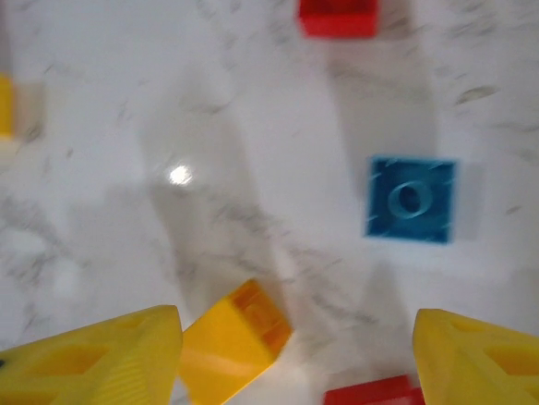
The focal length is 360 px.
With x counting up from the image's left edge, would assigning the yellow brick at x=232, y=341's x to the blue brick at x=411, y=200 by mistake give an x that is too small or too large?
too small
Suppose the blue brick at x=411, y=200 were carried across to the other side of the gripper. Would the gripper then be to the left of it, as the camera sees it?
no
